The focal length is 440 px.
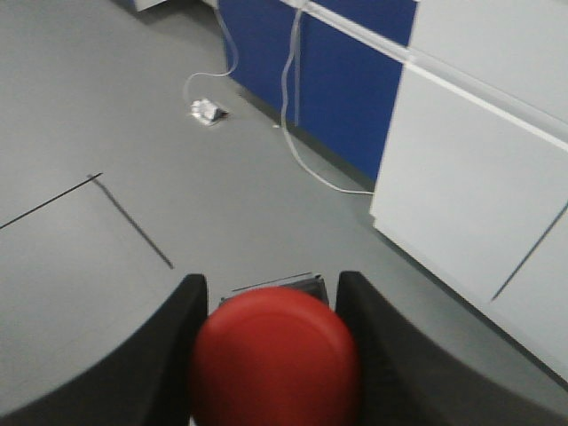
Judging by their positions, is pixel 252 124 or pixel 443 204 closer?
pixel 443 204

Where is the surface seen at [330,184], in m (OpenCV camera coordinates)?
(0.190, -0.032, 1.467)

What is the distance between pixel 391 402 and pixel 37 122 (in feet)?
6.176

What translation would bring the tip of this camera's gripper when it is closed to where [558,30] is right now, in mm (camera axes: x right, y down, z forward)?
(399, -260, 498)

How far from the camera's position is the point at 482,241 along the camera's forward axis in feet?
3.224

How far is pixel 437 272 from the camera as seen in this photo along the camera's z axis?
118.5 cm

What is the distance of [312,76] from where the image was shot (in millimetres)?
1309

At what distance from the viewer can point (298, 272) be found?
1.266 metres

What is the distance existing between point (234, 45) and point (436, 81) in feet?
2.940

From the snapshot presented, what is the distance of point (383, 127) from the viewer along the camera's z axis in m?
1.203

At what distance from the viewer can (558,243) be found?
0.820 m

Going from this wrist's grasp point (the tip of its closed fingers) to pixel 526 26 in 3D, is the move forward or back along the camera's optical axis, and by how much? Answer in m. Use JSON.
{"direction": "forward", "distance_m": 0.531}

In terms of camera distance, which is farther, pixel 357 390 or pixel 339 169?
pixel 339 169

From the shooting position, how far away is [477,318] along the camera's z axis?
1172mm

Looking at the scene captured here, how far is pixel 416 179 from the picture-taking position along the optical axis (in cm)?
103.1

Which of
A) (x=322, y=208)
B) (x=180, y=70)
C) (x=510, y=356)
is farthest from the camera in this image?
(x=180, y=70)

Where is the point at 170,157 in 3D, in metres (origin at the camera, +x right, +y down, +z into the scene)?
(-0.368, -0.129, 1.562)

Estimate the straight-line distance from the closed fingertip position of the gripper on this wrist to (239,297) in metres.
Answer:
0.020

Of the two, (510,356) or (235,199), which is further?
(235,199)

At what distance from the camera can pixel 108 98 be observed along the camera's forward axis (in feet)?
5.840

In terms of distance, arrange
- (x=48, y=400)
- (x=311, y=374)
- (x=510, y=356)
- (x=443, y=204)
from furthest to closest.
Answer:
(x=510, y=356)
(x=443, y=204)
(x=311, y=374)
(x=48, y=400)

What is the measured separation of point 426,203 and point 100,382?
1062mm

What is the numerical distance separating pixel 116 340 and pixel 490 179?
3.179 ft

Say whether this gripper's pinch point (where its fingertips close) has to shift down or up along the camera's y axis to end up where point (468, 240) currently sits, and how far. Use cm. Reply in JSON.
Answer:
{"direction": "down", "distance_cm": 7.9}

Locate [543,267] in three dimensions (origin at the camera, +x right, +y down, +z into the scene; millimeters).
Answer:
(541, 148, 887)

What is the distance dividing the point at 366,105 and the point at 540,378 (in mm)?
807

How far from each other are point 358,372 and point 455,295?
1.228 m
